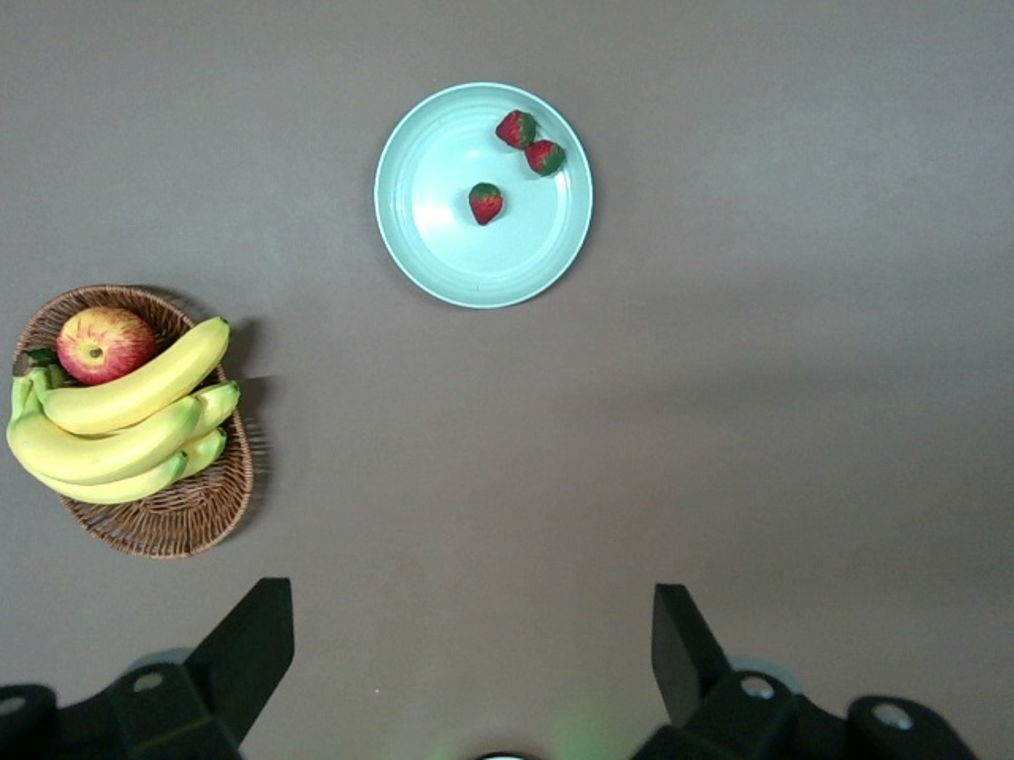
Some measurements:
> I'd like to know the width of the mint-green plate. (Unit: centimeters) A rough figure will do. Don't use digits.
twenty centimetres
